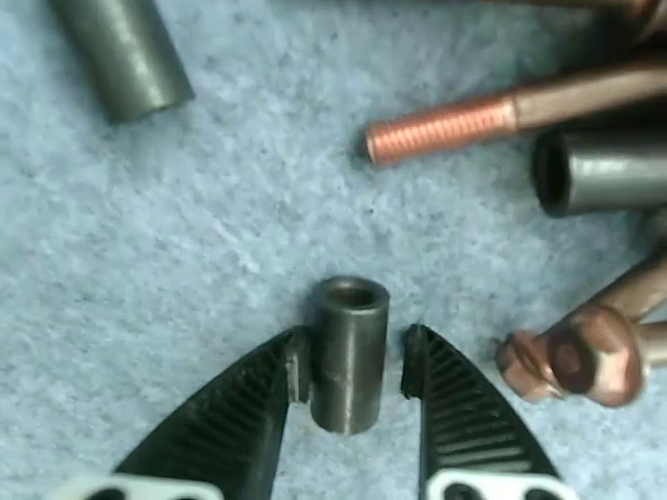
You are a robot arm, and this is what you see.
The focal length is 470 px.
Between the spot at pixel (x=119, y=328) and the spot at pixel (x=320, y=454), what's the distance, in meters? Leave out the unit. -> 0.065
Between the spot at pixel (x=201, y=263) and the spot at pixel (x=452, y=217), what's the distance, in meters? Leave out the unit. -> 0.060
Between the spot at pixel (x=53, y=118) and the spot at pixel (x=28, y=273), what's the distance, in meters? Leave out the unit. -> 0.039
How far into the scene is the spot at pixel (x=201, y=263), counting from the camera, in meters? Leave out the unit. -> 0.113
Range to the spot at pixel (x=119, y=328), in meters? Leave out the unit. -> 0.120
